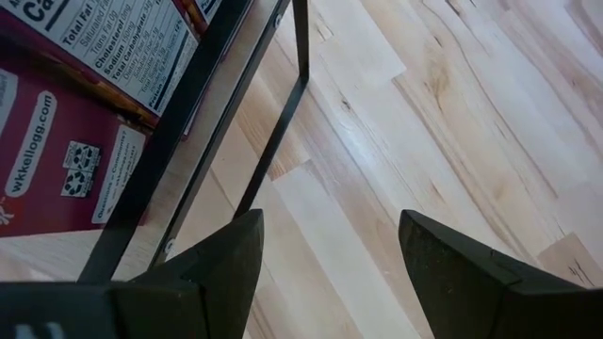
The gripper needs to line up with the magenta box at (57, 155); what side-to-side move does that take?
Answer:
My estimate is 0.083 meters left.
